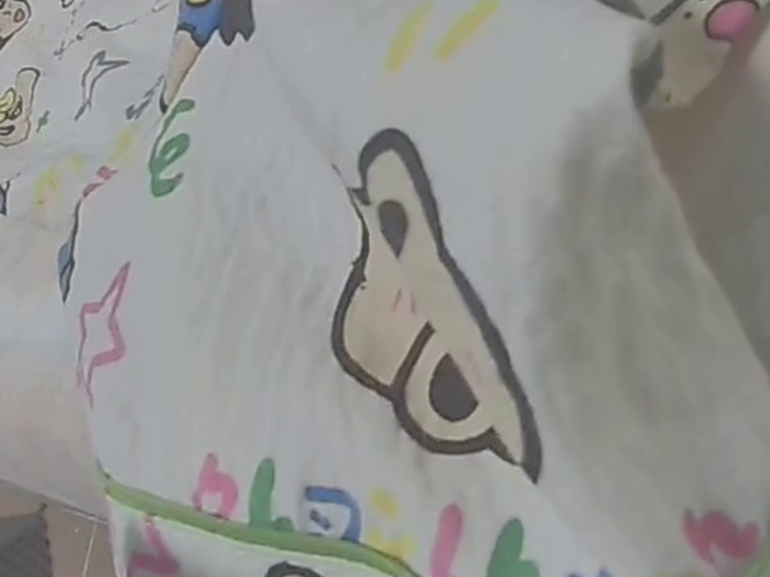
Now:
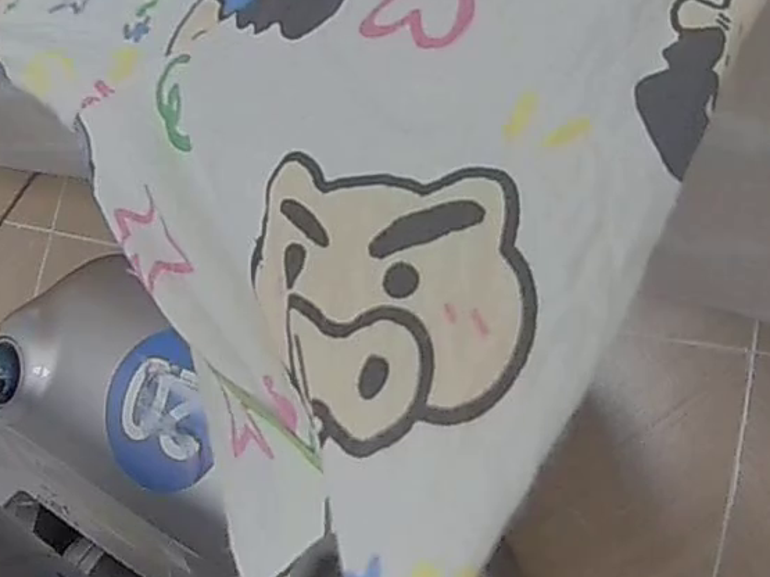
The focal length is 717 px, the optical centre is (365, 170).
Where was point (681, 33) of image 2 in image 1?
moved
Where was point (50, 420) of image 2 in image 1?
out of view
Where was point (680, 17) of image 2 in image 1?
moved
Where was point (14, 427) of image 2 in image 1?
out of view
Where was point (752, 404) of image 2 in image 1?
out of view
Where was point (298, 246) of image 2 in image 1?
moved
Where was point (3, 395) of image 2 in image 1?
out of view
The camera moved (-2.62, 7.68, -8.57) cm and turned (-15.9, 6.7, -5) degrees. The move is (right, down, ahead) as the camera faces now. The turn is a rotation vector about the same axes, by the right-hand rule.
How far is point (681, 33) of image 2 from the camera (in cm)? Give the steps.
Same point in image 1: it moved, so can't triangulate
Depth ≈ 9.9 cm
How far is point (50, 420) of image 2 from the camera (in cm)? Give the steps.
Same point in image 1: out of view, so can't triangulate
Depth ≈ 42.7 cm
